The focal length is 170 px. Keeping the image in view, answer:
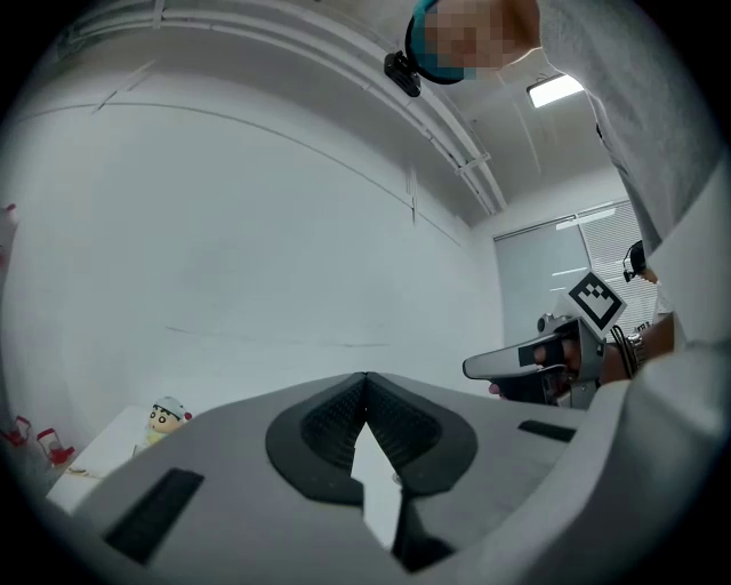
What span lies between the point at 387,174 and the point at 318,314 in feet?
4.021

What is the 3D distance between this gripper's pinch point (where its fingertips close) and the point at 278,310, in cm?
66.7

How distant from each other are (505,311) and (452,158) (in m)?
1.772

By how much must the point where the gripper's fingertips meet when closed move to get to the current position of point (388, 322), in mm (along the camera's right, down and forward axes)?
(135, 143, 904)

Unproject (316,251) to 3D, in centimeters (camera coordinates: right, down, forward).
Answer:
(-23.2, -18.5, 80.7)

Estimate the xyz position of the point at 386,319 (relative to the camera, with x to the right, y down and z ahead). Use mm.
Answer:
(128, 174, 1005)

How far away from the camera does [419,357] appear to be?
1139 mm

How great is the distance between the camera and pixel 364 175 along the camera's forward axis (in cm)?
108.5

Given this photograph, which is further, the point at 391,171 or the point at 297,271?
the point at 391,171

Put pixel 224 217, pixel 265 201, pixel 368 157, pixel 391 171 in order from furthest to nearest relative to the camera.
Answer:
pixel 391 171, pixel 368 157, pixel 265 201, pixel 224 217

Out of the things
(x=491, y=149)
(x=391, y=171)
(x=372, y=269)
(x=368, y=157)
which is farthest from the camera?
(x=491, y=149)

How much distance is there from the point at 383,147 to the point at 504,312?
2186 mm

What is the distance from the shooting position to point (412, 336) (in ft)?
3.681

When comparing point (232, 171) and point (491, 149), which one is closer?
point (232, 171)

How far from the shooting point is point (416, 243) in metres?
1.295

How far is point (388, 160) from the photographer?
1295 millimetres

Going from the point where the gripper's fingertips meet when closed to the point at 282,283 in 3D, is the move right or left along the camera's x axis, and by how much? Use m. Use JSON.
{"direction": "left", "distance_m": 0.358}

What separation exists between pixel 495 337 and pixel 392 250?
5.646 ft

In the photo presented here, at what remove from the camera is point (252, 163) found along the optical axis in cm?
65.1

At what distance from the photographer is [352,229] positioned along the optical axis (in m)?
0.953

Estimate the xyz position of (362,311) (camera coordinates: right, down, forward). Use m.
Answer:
(-0.012, 0.114, 0.914)

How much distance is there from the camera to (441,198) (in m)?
1.747

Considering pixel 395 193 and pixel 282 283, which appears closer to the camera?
pixel 282 283

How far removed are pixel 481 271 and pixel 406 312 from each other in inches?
62.03

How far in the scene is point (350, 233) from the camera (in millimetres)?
939

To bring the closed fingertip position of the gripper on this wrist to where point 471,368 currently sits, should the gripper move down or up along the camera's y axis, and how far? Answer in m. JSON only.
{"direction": "down", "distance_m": 0.037}

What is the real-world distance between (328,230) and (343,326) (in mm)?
498
